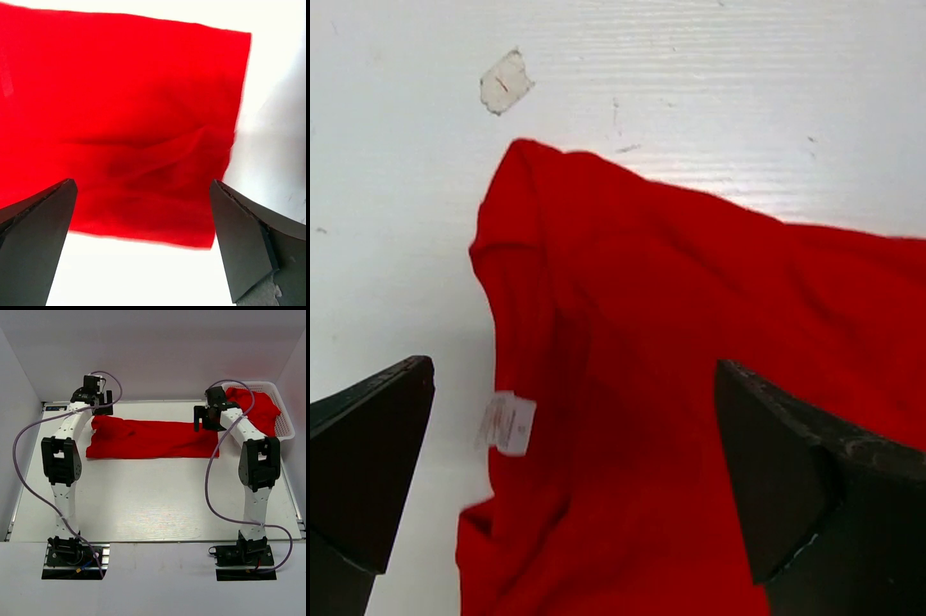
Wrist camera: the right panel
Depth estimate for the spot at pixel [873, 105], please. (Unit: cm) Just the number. 25.2
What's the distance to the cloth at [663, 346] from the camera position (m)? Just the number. 0.256
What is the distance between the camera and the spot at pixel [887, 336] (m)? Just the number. 0.254
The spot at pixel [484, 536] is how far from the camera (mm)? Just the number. 260
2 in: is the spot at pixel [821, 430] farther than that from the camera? Yes.
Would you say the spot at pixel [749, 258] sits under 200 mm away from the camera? No.
